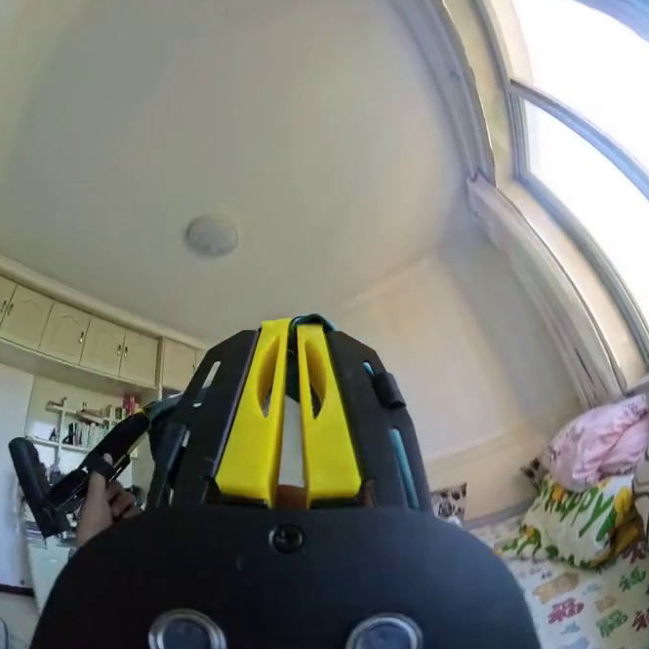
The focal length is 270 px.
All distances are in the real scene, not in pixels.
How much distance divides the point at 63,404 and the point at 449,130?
16.051ft

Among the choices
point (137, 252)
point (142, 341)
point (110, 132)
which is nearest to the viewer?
point (110, 132)

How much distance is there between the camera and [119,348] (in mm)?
2566

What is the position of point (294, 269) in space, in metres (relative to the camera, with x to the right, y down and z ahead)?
(-0.308, -0.565, 2.795)

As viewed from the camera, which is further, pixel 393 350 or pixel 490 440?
pixel 393 350

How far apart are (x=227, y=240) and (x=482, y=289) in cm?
259.4

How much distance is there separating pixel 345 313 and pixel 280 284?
968 millimetres

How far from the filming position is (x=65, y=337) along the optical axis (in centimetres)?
204.6

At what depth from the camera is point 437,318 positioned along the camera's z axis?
2838 millimetres

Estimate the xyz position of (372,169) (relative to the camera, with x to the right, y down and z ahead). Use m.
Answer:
(0.423, -1.288, 2.088)

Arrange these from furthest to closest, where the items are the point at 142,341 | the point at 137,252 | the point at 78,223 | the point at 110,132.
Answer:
the point at 142,341 > the point at 137,252 > the point at 78,223 > the point at 110,132

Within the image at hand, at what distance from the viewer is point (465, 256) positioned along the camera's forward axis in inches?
113.02

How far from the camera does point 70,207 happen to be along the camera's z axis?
1.46 metres

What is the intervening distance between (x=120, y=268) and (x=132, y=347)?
106.0 centimetres

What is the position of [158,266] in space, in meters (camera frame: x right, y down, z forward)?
(-1.548, -0.551, 2.253)

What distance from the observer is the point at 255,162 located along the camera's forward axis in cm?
179.7

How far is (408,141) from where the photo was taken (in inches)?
76.21

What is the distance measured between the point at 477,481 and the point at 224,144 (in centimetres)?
340.5

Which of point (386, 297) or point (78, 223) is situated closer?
point (78, 223)

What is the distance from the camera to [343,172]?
6.741 feet

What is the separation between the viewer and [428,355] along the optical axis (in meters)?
2.76

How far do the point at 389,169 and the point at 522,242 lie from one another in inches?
51.36

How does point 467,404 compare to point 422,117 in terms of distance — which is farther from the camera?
point 467,404
